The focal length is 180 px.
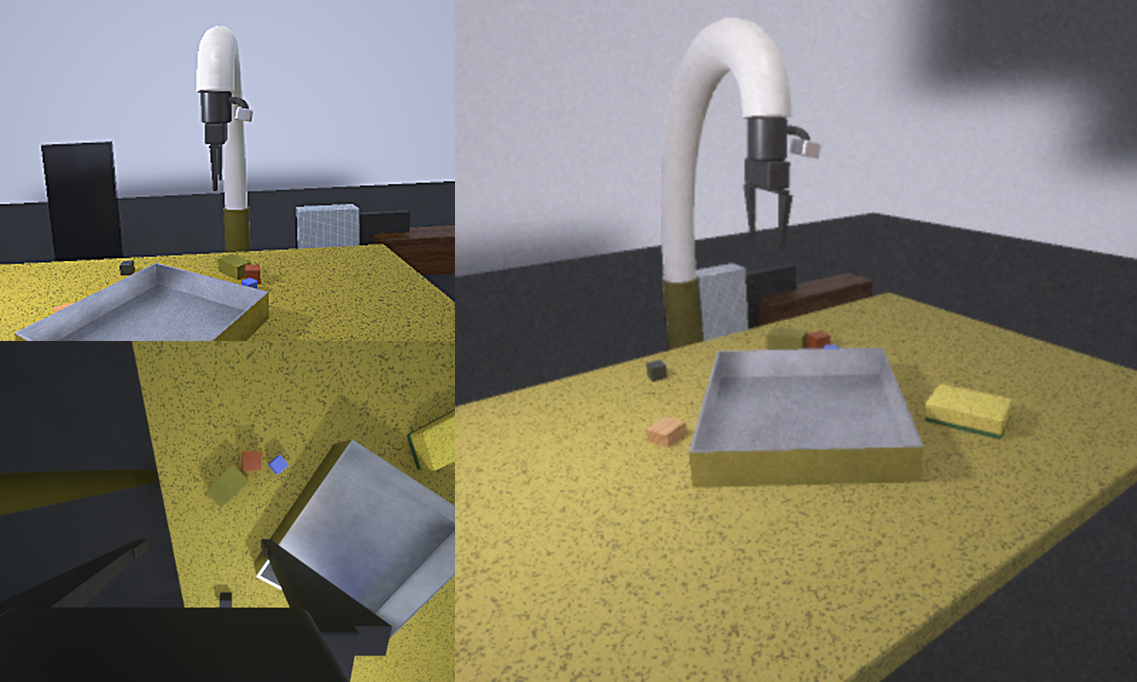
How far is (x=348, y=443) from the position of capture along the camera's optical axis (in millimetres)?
264

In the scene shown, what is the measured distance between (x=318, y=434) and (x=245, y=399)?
0.138 metres

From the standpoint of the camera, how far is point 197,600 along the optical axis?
391 millimetres

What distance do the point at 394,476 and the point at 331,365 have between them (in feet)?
0.665

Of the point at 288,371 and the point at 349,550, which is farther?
the point at 349,550

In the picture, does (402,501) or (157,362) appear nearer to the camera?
(157,362)

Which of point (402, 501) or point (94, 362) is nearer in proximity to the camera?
point (402, 501)

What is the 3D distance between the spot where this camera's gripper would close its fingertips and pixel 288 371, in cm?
30.5

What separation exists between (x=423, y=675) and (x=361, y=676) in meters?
0.142

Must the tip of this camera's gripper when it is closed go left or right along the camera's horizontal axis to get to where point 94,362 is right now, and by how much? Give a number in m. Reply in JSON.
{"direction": "left", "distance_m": 0.683}

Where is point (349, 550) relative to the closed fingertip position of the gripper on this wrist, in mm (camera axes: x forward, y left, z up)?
(202, -259, -51)

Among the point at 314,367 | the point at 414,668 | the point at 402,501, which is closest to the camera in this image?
the point at 314,367

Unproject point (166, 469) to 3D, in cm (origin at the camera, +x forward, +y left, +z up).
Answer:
(32.4, 11.2, 7.7)

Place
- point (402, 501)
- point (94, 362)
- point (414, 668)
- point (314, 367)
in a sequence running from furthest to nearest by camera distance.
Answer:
point (94, 362) → point (414, 668) → point (402, 501) → point (314, 367)

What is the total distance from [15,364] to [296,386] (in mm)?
1533

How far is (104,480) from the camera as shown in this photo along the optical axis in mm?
639

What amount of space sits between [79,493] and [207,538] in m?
0.461

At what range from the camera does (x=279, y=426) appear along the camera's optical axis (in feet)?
0.989

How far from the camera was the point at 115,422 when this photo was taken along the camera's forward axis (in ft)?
3.317

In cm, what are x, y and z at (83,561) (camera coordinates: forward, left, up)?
(123.4, 99.9, -34.3)

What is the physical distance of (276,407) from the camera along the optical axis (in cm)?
29.5

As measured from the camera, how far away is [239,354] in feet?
0.913

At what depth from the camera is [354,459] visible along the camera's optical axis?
12.13 inches

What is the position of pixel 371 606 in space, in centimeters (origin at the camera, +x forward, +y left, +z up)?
(37.8, -30.6, -20.2)

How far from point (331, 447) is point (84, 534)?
1.459 m

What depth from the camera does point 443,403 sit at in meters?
0.286

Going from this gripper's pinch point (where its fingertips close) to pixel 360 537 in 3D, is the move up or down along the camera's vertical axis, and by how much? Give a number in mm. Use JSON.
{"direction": "down", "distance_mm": 22}
